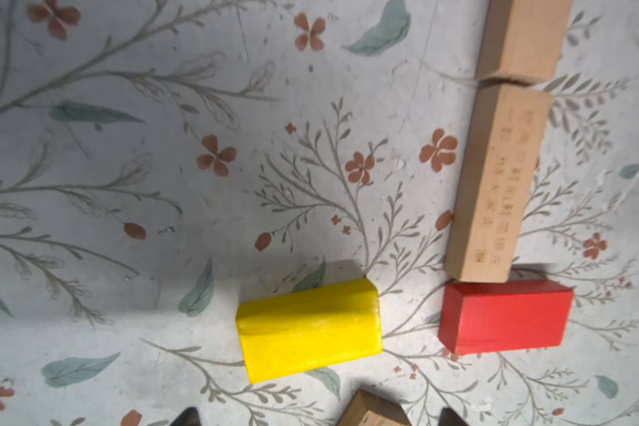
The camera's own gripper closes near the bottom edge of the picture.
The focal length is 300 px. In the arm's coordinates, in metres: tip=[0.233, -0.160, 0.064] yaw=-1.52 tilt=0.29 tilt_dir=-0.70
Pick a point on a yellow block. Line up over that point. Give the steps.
Yellow block: at (311, 329)
Where the gripper would land: (302, 360)
Gap right in the image ≈ 0.005 m
Gap up in the image ≈ 0.013 m
Image right, in the arm's axes = (cos(yaw), sin(yaw)) = (cos(-1.52), sin(-1.52)) = (0.051, -0.999)
Image up, in the arm's axes = (-sin(yaw), cos(yaw)) = (0.999, 0.051)
Move = gap right × image right + gap up × image up = 0.005 × (0.051, -0.999) + 0.013 × (0.999, 0.051) = (0.013, -0.004) m
Goal = tip + move = (0.233, -0.160) + (0.013, -0.004) = (0.246, -0.164) m
Distance to move = √(0.013² + (-0.004)²) = 0.014 m
Already lined up (within 0.02 m)? 0.014 < 0.02, so yes
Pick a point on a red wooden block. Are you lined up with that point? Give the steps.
Red wooden block: at (512, 315)
Where the gripper would land: (302, 360)
Gap right in the image ≈ 0.101 m
Gap up in the image ≈ 0.010 m
Image right, in the arm's axes = (cos(yaw), sin(yaw)) = (cos(-1.52), sin(-1.52)) = (0.051, -0.999)
Image up, in the arm's axes = (-sin(yaw), cos(yaw)) = (0.999, 0.051)
Move = gap right × image right + gap up × image up = 0.101 × (0.051, -0.999) + 0.010 × (0.999, 0.051) = (0.015, -0.100) m
Goal = tip + move = (0.233, -0.160) + (0.015, -0.100) = (0.248, -0.260) m
Distance to move = √(0.015² + (-0.100)²) = 0.101 m
Lined up (within 0.02 m)? 0.101 ≥ 0.02, so no
